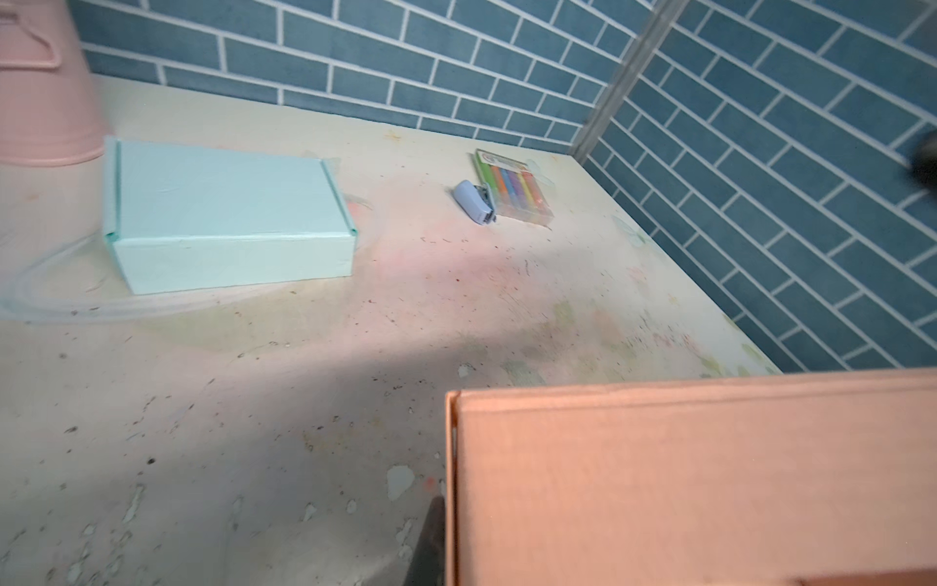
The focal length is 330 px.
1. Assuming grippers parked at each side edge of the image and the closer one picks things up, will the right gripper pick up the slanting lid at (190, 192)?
no
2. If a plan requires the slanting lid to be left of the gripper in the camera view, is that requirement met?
yes
